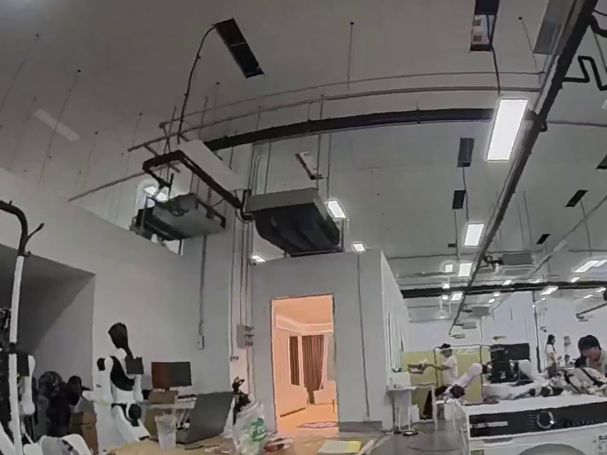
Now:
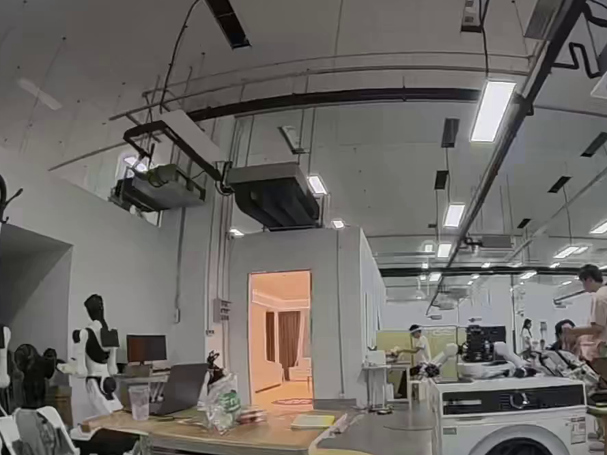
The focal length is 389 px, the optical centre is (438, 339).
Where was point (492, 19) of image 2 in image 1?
[501, 37]
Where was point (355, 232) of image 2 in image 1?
[375, 255]
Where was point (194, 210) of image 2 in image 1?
[215, 238]
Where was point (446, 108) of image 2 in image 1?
[460, 128]
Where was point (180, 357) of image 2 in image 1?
[205, 384]
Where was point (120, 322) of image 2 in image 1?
[144, 349]
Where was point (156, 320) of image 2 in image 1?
[180, 347]
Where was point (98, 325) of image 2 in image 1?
[123, 352]
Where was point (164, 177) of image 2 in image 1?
[184, 205]
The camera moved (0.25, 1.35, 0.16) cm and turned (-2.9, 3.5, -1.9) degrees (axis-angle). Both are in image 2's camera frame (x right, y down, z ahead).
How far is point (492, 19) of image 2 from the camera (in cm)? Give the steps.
Same point in image 1: (501, 37)
Lens distortion: too large to triangulate
Depth ≈ 392.8 cm
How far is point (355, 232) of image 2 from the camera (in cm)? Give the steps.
Same point in image 1: (375, 255)
Lens distortion: small
Without the rotation = (375, 255) rotated by (2.9, -3.5, 1.9) degrees = (353, 231)
Disparity in x = 353 − 355 = -2 px, too small to triangulate
Depth ≈ 627.7 cm
